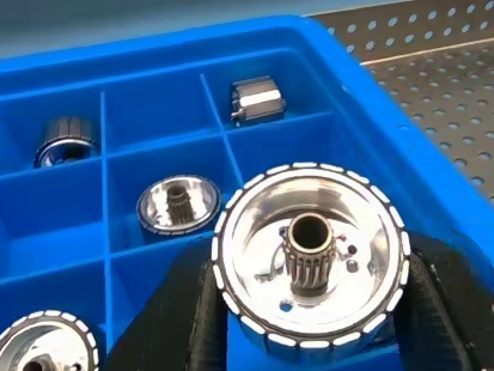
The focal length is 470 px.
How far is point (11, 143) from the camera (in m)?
0.229
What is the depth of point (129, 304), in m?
0.168
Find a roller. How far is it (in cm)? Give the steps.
Location: (310, 259)
Opposite edges: (212, 262), (408, 262)
Apparent size = 408 - 212 = 196 px
Real size: about 3.7 cm
Distance = focal length * real size / apparent size = 470 * 3.7 / 196 = 8.9 cm
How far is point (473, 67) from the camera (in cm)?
35.0
